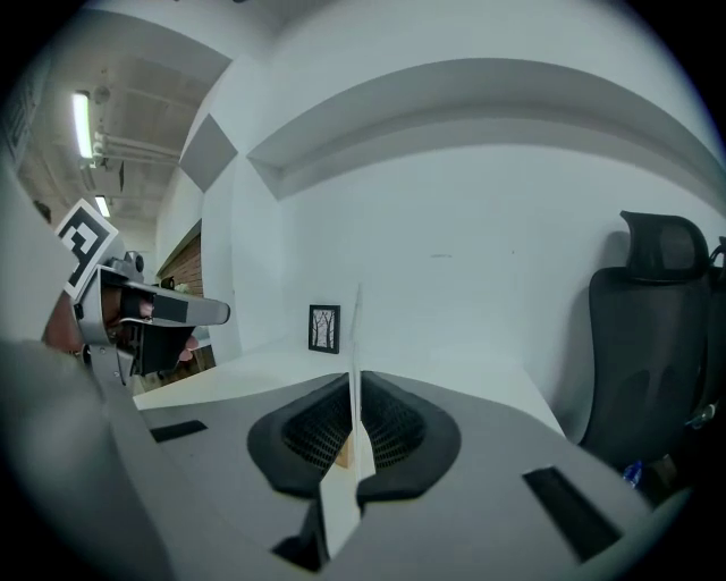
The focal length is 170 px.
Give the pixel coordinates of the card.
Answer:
(354, 376)

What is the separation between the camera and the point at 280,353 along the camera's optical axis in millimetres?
521

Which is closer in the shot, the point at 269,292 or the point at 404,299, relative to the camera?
the point at 404,299

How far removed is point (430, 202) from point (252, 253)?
1.918ft

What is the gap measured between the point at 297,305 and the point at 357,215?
38.4 cm

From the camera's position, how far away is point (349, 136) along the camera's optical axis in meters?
0.46

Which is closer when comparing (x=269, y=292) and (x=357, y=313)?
(x=357, y=313)

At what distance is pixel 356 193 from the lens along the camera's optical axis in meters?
0.48

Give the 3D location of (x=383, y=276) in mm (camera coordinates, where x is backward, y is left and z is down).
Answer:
(-467, -65, -35)

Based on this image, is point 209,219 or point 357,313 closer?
point 357,313

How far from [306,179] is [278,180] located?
0.553 ft

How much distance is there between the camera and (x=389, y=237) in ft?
1.48

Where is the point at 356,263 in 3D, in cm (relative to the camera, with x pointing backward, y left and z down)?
(-50.0, 1.1, -7.4)

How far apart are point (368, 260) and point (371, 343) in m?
0.24

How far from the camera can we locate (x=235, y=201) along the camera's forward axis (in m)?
0.47

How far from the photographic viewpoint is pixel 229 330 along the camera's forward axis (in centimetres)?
53.2

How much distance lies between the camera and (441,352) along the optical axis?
1.357 feet

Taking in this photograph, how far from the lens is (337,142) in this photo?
1.591ft
